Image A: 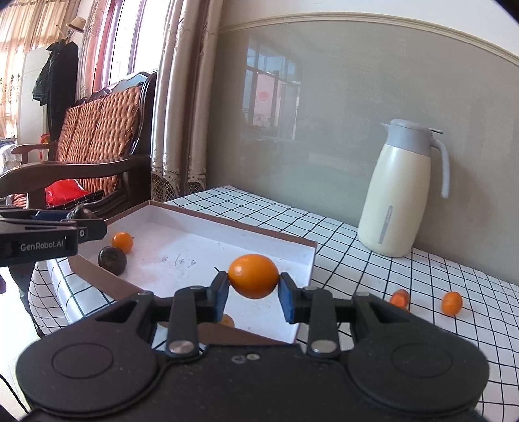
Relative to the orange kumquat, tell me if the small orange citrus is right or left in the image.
Left.
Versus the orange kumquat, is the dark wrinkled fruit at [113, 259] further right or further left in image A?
Left.
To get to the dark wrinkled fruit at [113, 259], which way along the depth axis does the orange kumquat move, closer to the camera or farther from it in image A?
Farther.
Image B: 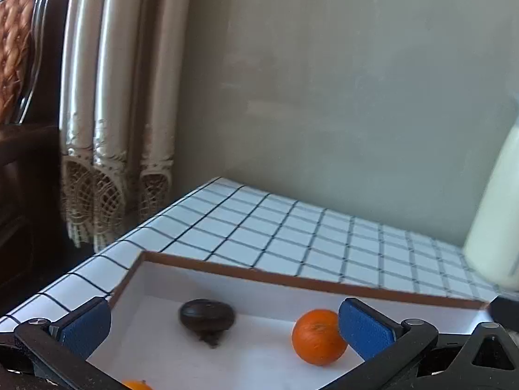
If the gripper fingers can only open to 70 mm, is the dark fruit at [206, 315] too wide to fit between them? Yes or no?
No.
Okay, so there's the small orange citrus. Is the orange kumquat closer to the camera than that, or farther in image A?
Closer.
